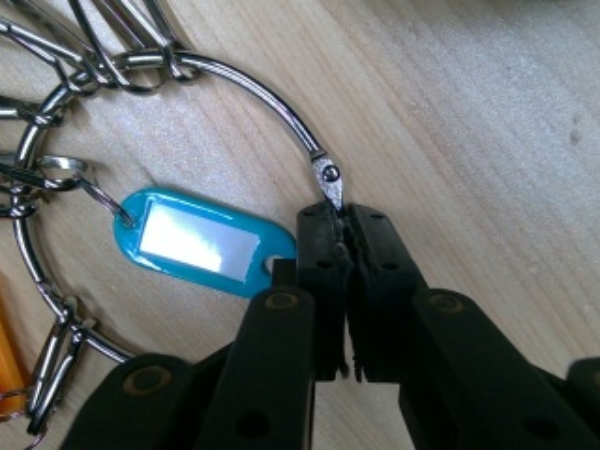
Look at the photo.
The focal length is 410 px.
Operator: Estimate the distance between the camera and the teal tag @ (195, 242).
Robot: 108 millimetres or so.
Operator: Check whether the distance from the camera to the spot at pixel (27, 180) exceeds 55 millimetres.
Robot: Yes.
Operator: Of the spot at pixel (426, 315) and the spot at pixel (4, 300), which is a longer way from the camera?
Robot: Probably the spot at pixel (4, 300).
Operator: Quick one: depth of the spot at pixel (417, 130)?
Robot: Roughly 102 millimetres from the viewpoint.
Operator: I'd like to know the distance between the teal tag @ (195, 242) and the spot at pixel (38, 126).
Robot: 48 millimetres
Operator: Tell which is farther away: the spot at pixel (38, 126) or the spot at pixel (392, 419).
Robot: The spot at pixel (392, 419) is further away.
Operator: what depth is the spot at pixel (490, 377) at
Robot: It's roughly 54 millimetres from the lens.
Operator: distance between the spot at pixel (392, 419) and the spot at pixel (4, 300)?
Robot: I get 120 millimetres.
